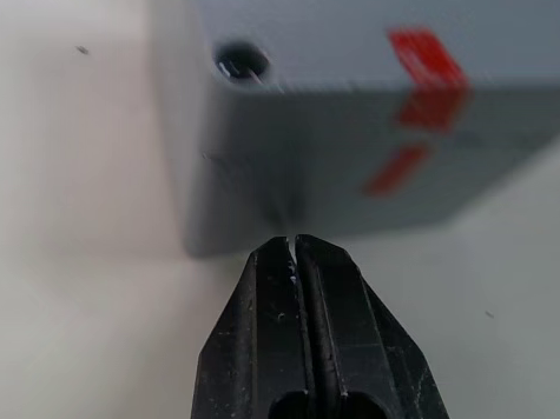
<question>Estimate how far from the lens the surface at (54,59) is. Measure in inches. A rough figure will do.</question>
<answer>5in.</answer>
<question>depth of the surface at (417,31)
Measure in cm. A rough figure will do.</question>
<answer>8cm.</answer>
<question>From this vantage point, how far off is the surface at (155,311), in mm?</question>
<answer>99mm.</answer>
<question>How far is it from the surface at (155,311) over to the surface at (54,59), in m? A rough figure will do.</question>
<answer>0.08m.</answer>
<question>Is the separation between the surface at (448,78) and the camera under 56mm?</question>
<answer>No.</answer>
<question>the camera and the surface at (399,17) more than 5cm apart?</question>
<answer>Yes.</answer>
